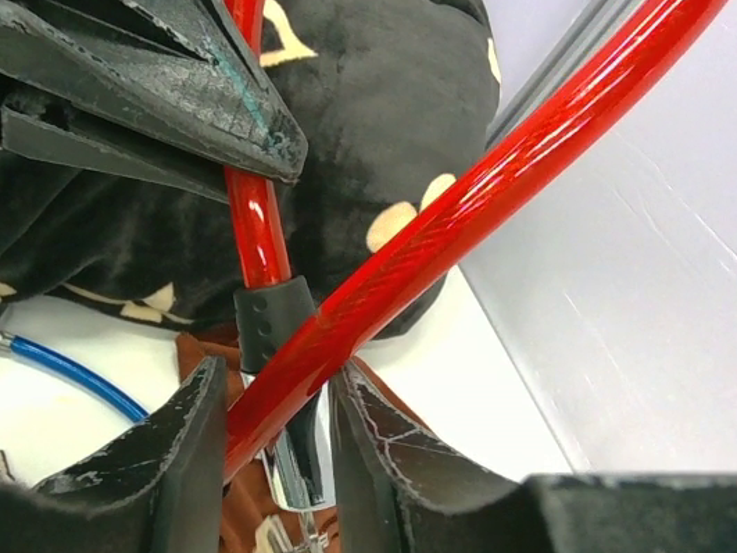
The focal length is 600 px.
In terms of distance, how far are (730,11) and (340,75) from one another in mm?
409

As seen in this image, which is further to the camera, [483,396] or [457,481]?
[483,396]

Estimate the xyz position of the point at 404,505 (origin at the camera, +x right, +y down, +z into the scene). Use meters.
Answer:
(0.003, 0.023, 0.061)

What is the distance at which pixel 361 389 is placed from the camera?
11.8cm

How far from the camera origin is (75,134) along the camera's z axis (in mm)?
151

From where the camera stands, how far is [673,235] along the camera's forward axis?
0.627 metres

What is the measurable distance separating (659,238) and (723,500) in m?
0.658

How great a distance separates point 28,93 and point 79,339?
1.056 feet

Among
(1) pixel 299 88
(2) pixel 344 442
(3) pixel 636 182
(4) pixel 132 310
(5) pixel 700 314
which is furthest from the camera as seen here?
(3) pixel 636 182

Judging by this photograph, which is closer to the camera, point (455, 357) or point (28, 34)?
point (28, 34)

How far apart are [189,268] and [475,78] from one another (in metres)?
0.296

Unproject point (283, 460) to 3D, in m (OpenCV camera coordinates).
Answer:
(-0.021, 0.044, 0.141)

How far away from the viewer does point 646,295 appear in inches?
25.24

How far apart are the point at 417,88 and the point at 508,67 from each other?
0.303m

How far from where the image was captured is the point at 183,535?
74 millimetres

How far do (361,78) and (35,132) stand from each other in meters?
0.313

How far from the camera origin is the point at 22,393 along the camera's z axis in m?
0.376

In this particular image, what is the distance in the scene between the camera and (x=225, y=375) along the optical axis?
130 mm

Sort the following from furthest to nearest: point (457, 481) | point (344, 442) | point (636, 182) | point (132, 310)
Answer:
point (636, 182) → point (132, 310) → point (344, 442) → point (457, 481)

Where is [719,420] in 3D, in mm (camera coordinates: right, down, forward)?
(309, 129, 574)

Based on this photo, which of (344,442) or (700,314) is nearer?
(344,442)

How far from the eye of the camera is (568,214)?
0.722 meters

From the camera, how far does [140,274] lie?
1.402 feet
